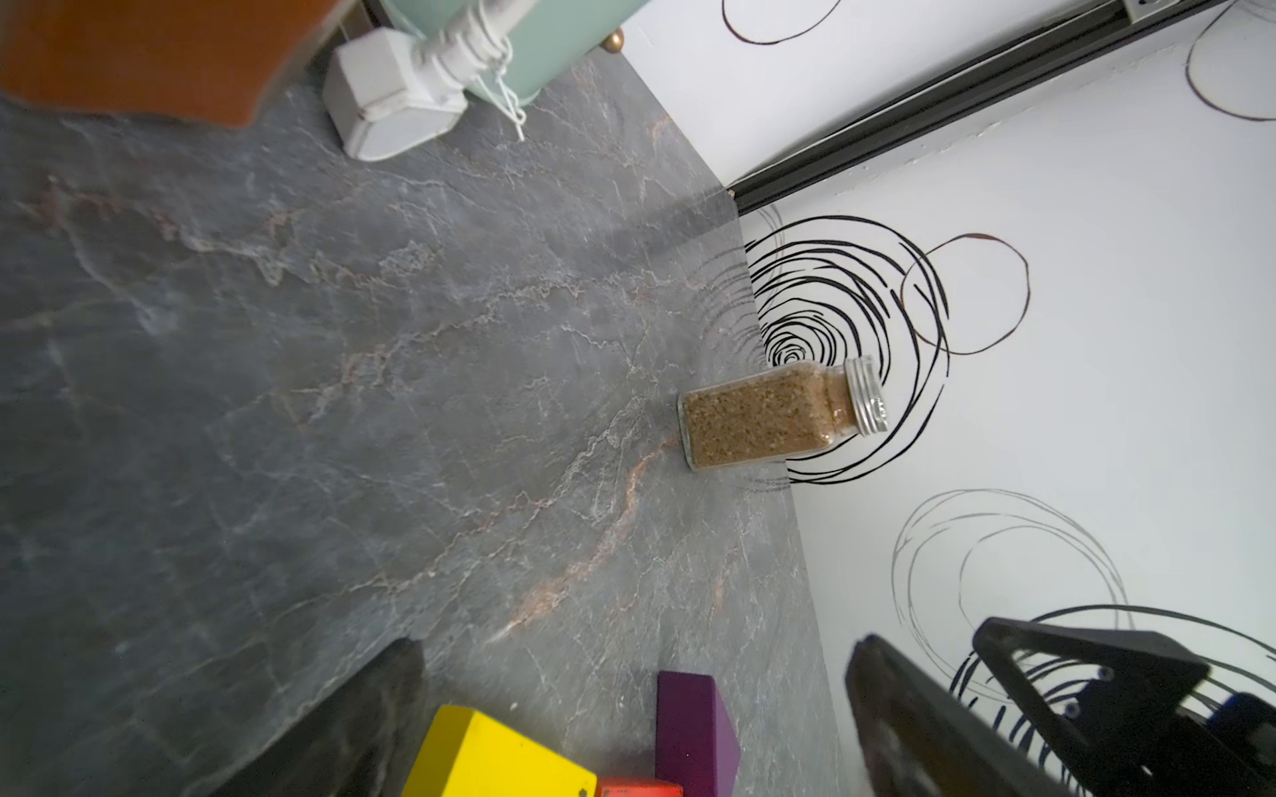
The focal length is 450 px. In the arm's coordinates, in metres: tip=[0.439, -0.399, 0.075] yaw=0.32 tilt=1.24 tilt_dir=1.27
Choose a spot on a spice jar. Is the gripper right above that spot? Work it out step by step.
Spice jar: at (781, 416)
Spot straight below the gripper: (437, 644)
Offset right in the picture ~ 0.155 m
Offset up in the picture ~ 0.102 m
Picture right, in the arm's axes = (cos(yaw), sin(yaw)) = (cos(0.32), sin(0.32)) = (0.949, 0.315)
Picture up, in the arm's axes = (-sin(yaw), cos(yaw)) = (-0.315, 0.949)
Move = offset right * picture right + offset up * picture up = 0.155 * (0.949, 0.315) + 0.102 * (-0.315, 0.949) = (0.115, 0.146) m
New position = tip + move = (0.439, -0.399) + (0.115, 0.146) = (0.554, -0.253) m
Length of the move = sqrt(0.115**2 + 0.146**2) = 0.186 m
Lined up (within 0.02 m)? 0.186 >= 0.02, so no
